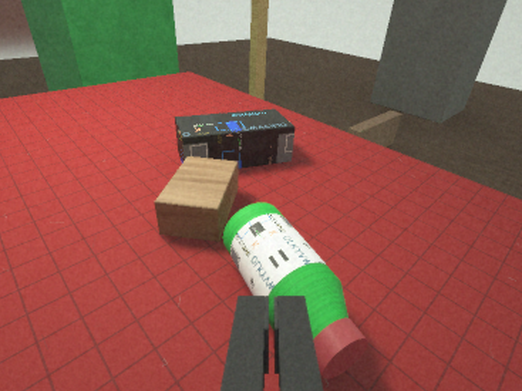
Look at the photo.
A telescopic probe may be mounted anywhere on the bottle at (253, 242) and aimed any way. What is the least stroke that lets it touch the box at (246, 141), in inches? 5 inches
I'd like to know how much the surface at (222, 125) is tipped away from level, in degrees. 1 deg
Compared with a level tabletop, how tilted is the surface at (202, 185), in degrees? 0 deg
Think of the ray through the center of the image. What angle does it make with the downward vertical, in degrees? 55 deg
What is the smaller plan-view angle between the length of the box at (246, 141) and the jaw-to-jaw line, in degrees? 22 deg
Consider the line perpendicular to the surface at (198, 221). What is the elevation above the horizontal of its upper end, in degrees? 0 deg
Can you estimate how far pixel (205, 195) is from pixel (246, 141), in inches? 5 inches
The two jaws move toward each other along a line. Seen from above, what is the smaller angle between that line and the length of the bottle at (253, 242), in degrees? 61 deg
